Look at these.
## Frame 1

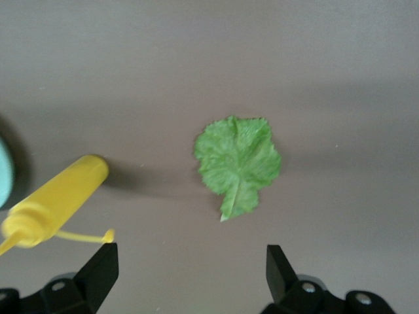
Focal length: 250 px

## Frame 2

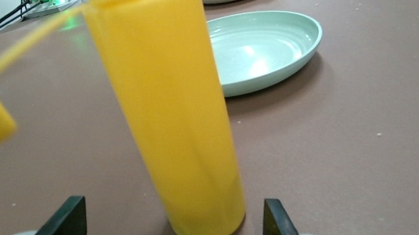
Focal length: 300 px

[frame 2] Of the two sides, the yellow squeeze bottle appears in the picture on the left.
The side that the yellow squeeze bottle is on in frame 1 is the left.
